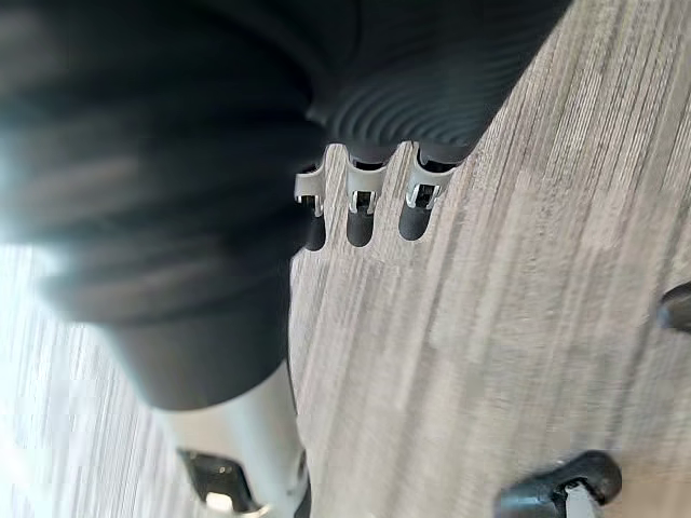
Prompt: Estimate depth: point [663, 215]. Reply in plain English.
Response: Its depth is about 42.2 cm.

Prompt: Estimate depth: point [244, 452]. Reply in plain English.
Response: Its depth is about 6.8 cm.

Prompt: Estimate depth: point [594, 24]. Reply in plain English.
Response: Its depth is about 45.4 cm.

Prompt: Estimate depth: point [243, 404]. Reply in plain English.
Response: Its depth is about 6.4 cm.

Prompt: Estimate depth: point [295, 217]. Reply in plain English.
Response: Its depth is about 6.3 cm.

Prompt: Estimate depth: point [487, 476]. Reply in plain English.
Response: Its depth is about 51.1 cm.

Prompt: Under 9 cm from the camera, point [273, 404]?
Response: yes

